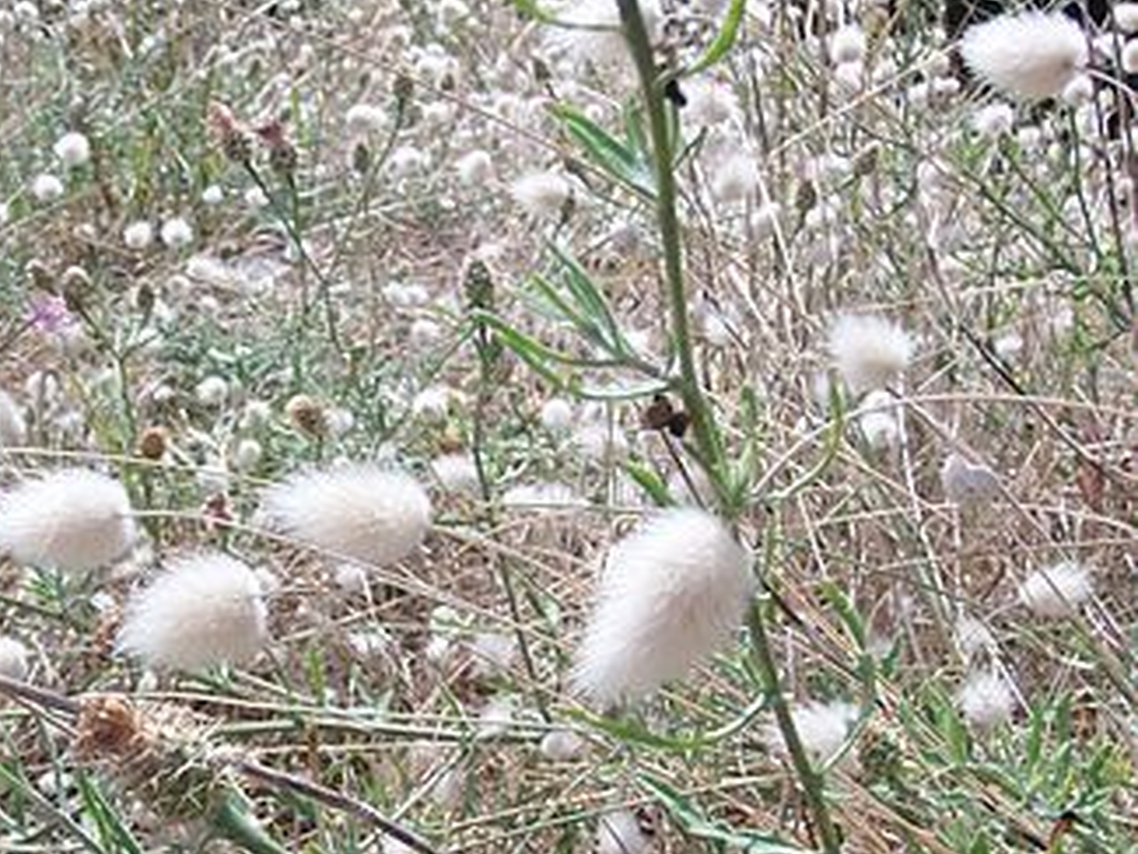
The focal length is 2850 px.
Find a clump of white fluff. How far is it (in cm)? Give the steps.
Position in the image: (663, 607)
Edges: (590, 701), (726, 526)
Size in the image = √((726 - 590)² + (701 - 526)²) = 222 px
True size ≈ 2.6 cm
Distance from the camera = focal length × true size / size in the image = 2850 × 2.6 / 222 = 33.4 cm
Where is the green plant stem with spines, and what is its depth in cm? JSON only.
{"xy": [726, 481], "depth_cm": 33.0}
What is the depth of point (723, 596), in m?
0.34
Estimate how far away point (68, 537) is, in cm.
42.5
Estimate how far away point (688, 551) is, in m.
0.34
